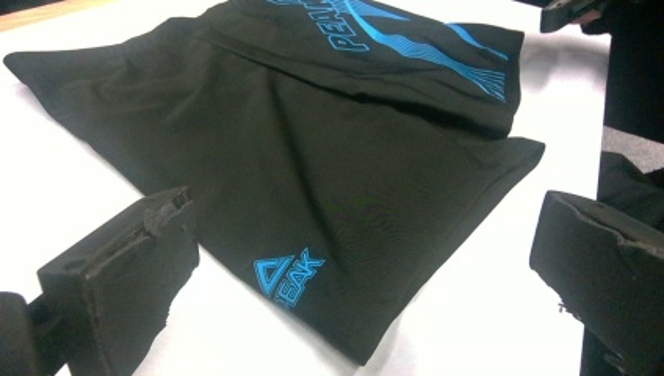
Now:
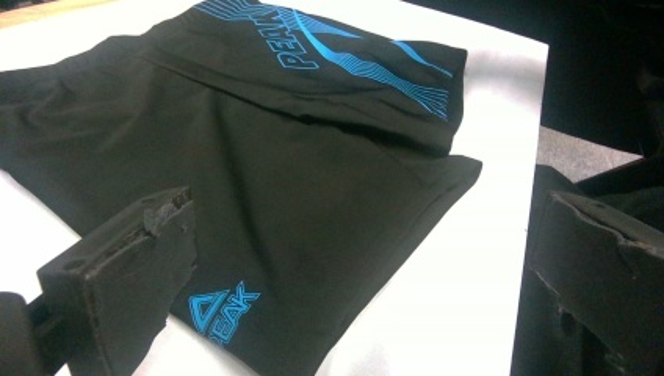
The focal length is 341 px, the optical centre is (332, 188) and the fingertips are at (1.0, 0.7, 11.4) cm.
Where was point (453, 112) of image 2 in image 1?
[510, 94]
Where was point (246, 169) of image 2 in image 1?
[304, 144]
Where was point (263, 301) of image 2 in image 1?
[328, 268]
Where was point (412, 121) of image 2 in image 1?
[469, 102]
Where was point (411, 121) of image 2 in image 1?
[467, 102]
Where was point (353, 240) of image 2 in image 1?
[412, 216]
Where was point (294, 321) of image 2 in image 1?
[359, 289]
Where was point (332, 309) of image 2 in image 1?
[395, 280]
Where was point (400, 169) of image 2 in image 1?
[457, 150]
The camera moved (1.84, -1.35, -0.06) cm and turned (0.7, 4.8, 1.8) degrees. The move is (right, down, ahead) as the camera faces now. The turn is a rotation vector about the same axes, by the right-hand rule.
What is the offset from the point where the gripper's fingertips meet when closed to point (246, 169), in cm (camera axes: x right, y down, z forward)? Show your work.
Same point in image 1: (304, 144)
Lens distortion: small
With the camera's turn undone = (304, 144) rotated by (-0.7, -4.8, -1.8) degrees = (274, 149)
Parallax in x = 274 - 246 = 28 px
Pixels from centre = 274 - 332 = -58 px
Depth = (focal length * move right - pixels from centre * move ahead) / parallax = (341 * 1.84 - (-58) * (-0.06)) / 28 = (627.44 - 3.48) / 28 = 623.96 / 28 = 22.3 cm
Right of the camera = (x - centre x) * depth / focal length = (246 - 332) * 22.3 / 341 = -5.6 cm
Down from the camera = (y - centre y) * depth / focal length = (169 - 188) * 22.3 / 341 = -1.2 cm
From the fingertips = (right, down, depth) - fingertips = (-5.6, -1.2, 22.3) - (1.0, 0.7, 11.4) = (-6.6, -1.9, 10.9) cm
Would closing now pinch that exact spot? no
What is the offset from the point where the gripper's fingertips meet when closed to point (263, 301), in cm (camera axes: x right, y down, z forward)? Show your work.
Same point in image 1: (328, 268)
Lens distortion: small
With the camera's turn undone = (328, 268) rotated by (-0.7, -4.8, -1.8) degrees = (302, 273)
Parallax in x = 302 - 263 = 39 px
Pixels from centre = 302 - 332 = -30 px
Depth = (focal length * move right - pixels from centre * move ahead) / parallax = (341 * 1.84 - (-30) * (-0.06)) / 39 = (627.44 - 1.8) / 39 = 625.64 / 39 = 16.0 cm
Right of the camera = (x - centre x) * depth / focal length = (263 - 332) * 16.0 / 341 = -3.2 cm
Down from the camera = (y - centre y) * depth / focal length = (301 - 188) * 16.0 / 341 = 5.3 cm
From the fingertips = (right, down, depth) - fingertips = (-3.2, 5.3, 16.0) - (1.0, 0.7, 11.4) = (-4.2, 4.6, 4.6) cm
Would closing now pinch that exact spot? no
